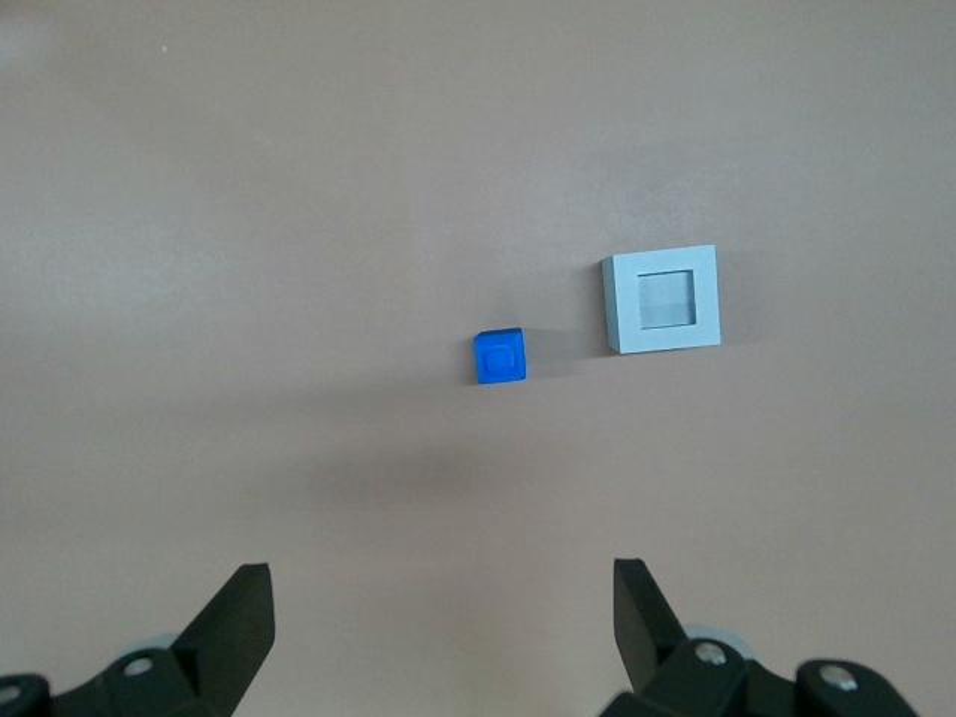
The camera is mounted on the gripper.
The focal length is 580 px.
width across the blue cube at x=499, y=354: 1.9 in.
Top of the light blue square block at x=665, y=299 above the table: 3.1 in.
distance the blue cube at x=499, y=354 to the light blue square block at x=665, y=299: 6.4 in.
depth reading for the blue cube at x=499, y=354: 21.1 in.
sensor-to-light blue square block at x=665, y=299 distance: 21.0 in.
